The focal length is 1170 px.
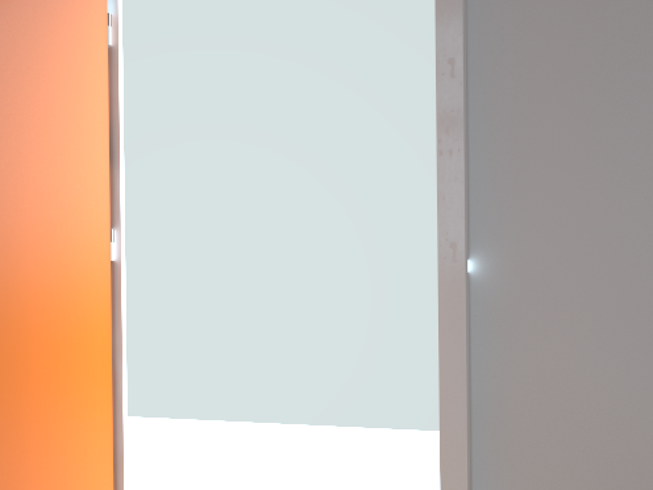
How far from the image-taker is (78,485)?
2.91 metres

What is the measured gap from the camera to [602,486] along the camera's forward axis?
2.77m

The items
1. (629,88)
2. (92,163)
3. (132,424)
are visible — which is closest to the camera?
(629,88)

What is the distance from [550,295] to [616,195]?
0.88 feet

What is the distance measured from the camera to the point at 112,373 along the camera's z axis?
3102 millimetres

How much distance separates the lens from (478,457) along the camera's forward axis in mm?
2847

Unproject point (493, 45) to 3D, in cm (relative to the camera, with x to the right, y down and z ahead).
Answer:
(39, -47, 285)

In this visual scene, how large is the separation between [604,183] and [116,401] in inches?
53.2

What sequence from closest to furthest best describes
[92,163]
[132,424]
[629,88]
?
[629,88]
[92,163]
[132,424]

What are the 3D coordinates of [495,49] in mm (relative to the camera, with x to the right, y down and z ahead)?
(392, -460, 2851)

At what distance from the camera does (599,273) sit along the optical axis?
109 inches

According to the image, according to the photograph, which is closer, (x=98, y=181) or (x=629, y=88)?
(x=629, y=88)

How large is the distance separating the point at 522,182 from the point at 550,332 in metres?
0.36

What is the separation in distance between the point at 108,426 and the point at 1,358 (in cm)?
50

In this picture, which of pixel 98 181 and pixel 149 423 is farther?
pixel 149 423

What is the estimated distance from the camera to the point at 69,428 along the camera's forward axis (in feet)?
9.45

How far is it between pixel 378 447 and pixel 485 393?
12134 mm

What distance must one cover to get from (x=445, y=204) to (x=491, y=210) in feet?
0.35

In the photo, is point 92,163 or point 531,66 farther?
point 92,163

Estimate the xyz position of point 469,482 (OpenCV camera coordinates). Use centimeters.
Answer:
(34, 57, 284)

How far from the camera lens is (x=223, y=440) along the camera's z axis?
1523 centimetres

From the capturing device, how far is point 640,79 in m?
2.76

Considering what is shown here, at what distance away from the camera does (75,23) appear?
9.67 ft
